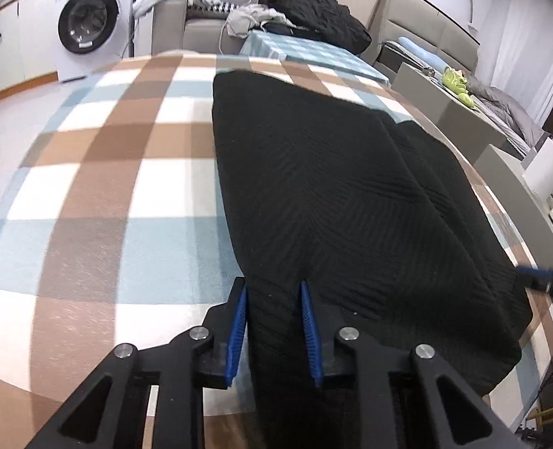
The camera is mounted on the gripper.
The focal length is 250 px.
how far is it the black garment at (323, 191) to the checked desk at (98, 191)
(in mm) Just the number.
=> 209
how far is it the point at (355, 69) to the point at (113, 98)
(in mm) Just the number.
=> 1344
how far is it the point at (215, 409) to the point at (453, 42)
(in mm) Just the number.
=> 4491
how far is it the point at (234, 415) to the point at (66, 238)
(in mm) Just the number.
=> 191
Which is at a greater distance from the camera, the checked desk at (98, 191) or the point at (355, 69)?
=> point at (355, 69)
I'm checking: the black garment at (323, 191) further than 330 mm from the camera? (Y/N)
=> N
